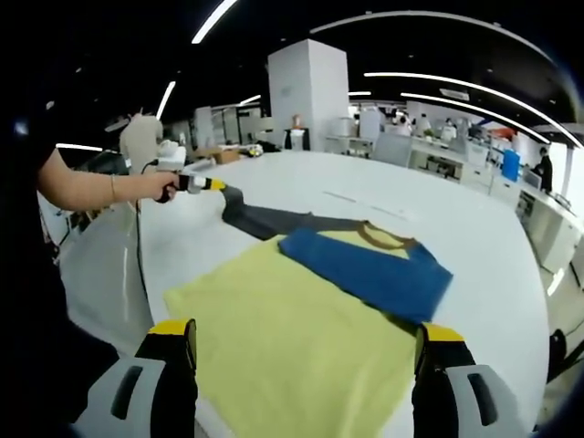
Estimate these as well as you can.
Point [296, 254] and the grey sleeve at [274, 219]: which is further from the camera?

the grey sleeve at [274, 219]

Measure the straight-line distance from the grey sleeve at [274, 219] to point [213, 305]. Use inches.

10.5 inches

From the camera's viewpoint, is the brown collar at [379, 239] closer in than point [193, 344]? Answer yes or no.

no

How much further from the lens than point [305, 343] is point [213, 305], in inches?

2.0 inches

Distance of point [168, 304] from the lens, in inches?

10.2 inches

